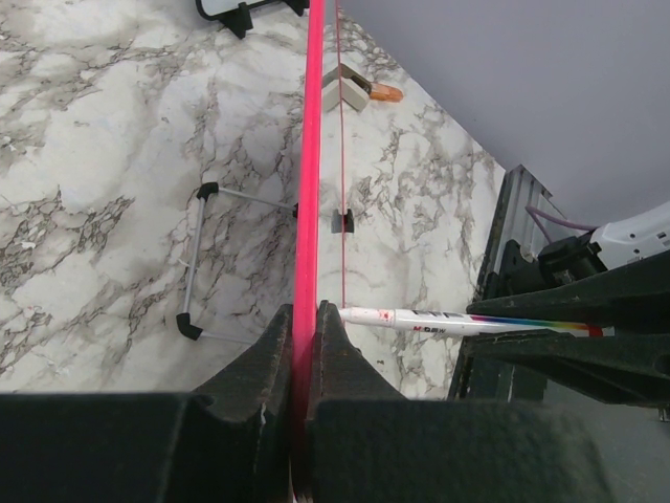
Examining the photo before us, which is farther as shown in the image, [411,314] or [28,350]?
[28,350]

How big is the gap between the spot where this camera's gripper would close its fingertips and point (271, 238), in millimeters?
317

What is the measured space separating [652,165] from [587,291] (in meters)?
0.73

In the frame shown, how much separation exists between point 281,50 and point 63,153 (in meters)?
0.34

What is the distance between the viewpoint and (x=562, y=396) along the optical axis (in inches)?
23.98

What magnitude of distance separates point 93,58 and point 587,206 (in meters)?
0.84

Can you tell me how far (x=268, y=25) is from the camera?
2.042 ft

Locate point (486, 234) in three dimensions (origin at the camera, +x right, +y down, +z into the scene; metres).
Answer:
(0.231, -0.026, 0.696)

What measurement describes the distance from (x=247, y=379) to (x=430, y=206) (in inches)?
23.23

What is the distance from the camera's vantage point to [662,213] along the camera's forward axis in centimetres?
48.9

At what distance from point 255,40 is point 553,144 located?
1.787 feet

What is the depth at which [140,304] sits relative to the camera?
0.36 metres

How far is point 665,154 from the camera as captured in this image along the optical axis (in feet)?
2.45

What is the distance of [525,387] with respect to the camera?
0.57 m

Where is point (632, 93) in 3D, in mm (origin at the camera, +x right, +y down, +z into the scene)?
(466, -246, 709)

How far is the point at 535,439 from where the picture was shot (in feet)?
0.10

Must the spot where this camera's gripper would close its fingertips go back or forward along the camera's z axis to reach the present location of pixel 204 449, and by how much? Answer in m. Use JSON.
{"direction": "back", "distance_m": 0.111}

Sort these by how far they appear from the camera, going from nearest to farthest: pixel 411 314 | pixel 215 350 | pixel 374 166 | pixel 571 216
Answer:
pixel 411 314 < pixel 215 350 < pixel 374 166 < pixel 571 216

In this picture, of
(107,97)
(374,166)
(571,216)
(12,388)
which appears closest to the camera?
(12,388)

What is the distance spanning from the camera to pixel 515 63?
0.75 metres

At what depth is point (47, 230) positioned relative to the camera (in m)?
0.34

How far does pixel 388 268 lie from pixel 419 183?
174 mm

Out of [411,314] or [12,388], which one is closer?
[411,314]

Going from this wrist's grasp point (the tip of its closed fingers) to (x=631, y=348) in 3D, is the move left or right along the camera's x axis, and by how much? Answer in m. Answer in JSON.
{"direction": "right", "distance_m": 0.123}

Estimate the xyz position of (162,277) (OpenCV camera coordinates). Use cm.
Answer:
(-14.4, 2.2, 37.7)

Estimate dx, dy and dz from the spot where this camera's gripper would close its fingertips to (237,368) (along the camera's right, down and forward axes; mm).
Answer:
(-11, 3, -59)
